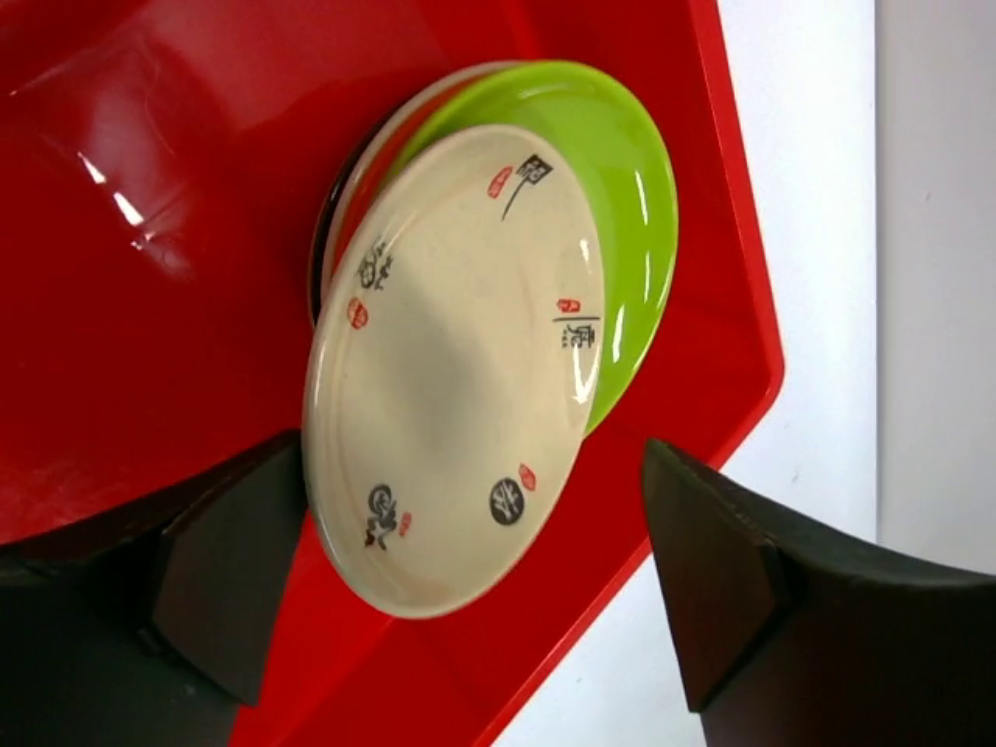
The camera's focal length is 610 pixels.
Distance from the jaw tips to the red plastic bin at (226, 109) along the approach axis? Reply in plain English. Answer: For the fingertips to be even with the red plastic bin at (226, 109), the arm must advance 3.9 in.
0.9 in forward along the gripper axis — would that still leave it short of the cream plate at (455, 364)? (Y/N) Answer: Y.
How far are the gripper fingertips from the green plate at (568, 101)? Reply in plain English. Answer: Straight-line range from the fingertips to the green plate at (568, 101): 4.6 in.
Checking alignment with the red plastic bin at (226, 109): does the arm go left or right? Reply in plain English. Answer: Relative to the gripper, the red plastic bin at (226, 109) is on the left.
